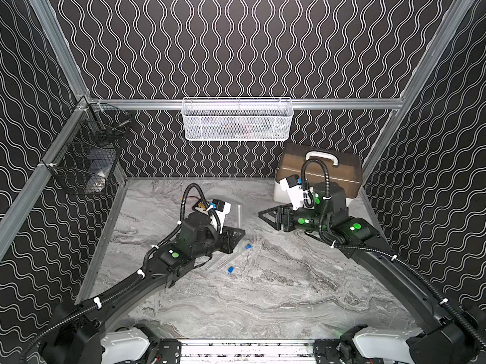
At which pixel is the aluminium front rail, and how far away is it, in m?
(195, 356), 0.772 m
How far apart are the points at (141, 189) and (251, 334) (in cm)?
79.8
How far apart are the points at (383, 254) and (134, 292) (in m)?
0.494
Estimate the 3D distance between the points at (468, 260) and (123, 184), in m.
1.335
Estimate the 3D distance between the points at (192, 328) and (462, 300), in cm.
79.5
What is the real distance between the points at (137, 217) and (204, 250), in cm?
55.4
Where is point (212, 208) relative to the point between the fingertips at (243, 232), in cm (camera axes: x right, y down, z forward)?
-8.9, -7.4, -9.8
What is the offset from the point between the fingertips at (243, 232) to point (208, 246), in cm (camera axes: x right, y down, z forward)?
-9.7, 2.5, -11.4
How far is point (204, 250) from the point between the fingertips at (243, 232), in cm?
16.5
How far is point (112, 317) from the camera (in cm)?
44.8
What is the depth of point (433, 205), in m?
0.807
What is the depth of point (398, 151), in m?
1.006
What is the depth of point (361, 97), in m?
0.955
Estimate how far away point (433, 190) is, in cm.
80.6
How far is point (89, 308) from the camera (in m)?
0.436
